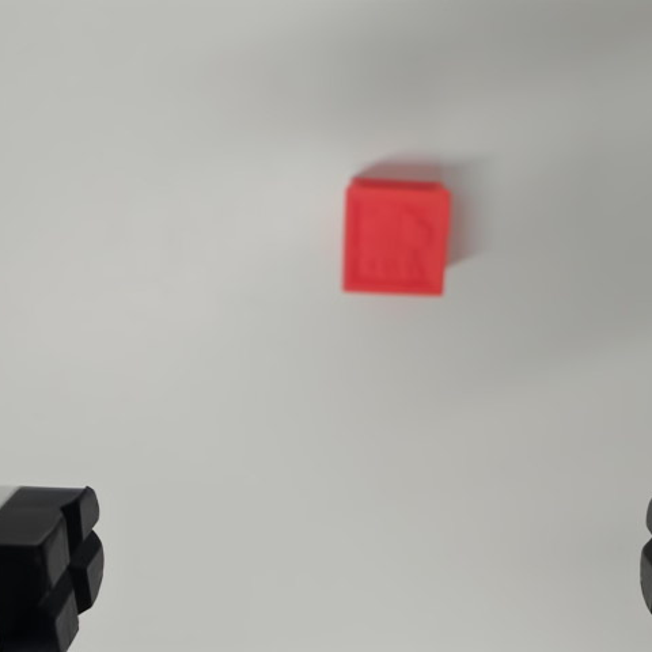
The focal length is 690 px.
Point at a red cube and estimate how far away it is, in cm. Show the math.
Pixel: (397, 220)
Edges: (345, 234), (446, 239)
Size in the image = √((446 - 345)² + (239 - 234)²) = 101 px
Physical size ≈ 5.3 cm
Depth = focal length × physical size / size in the image = 690 × 5.3 / 101 = 36.2 cm
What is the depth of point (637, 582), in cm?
47.2
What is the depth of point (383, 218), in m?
0.354
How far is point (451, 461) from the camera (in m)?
0.449
